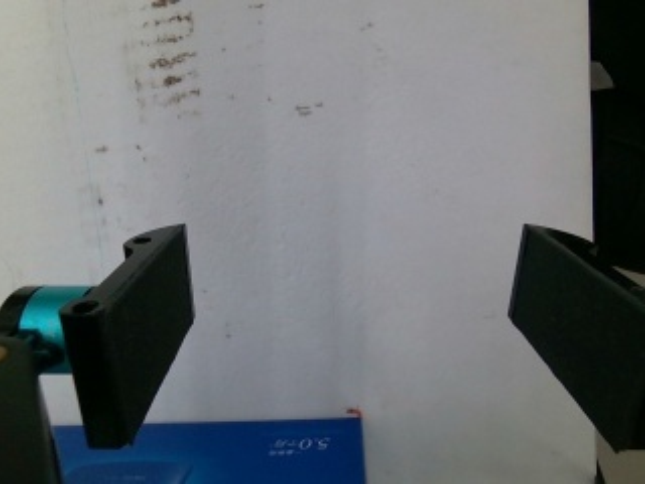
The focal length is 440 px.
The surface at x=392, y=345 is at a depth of 10.5 in.
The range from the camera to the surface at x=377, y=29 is 9.8 in.
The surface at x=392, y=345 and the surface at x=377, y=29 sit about 7.3 in from each other.
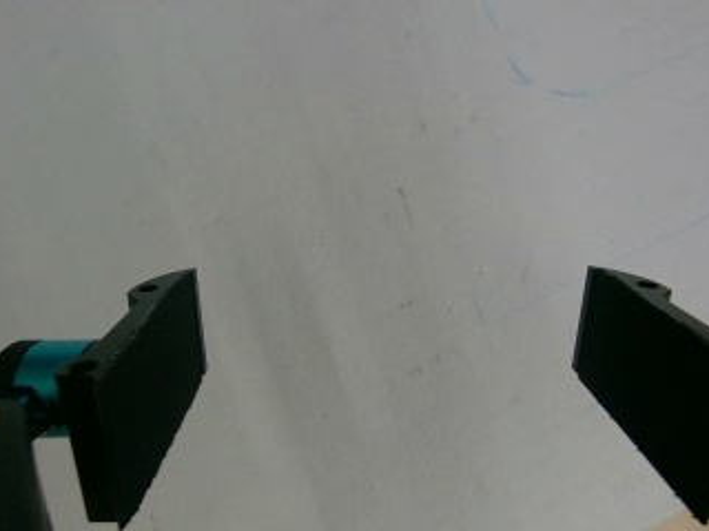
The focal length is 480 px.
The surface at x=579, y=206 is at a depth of 8.3 in.
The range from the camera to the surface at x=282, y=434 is 7.4 in.
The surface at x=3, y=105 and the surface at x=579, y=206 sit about 9.0 in from each other.
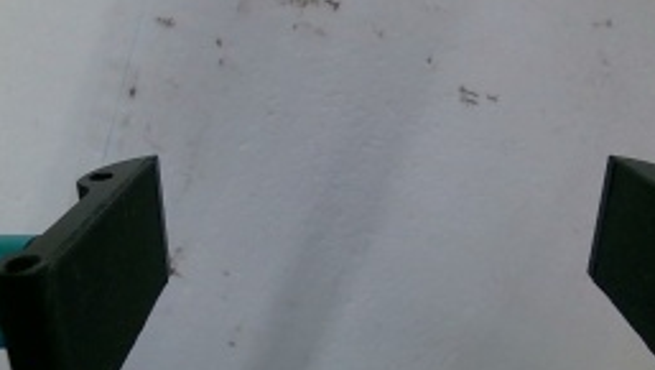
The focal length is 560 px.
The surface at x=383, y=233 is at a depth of 9.1 in.
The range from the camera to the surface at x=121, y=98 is 9.0 in.
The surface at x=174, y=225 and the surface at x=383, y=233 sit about 3.5 in from each other.
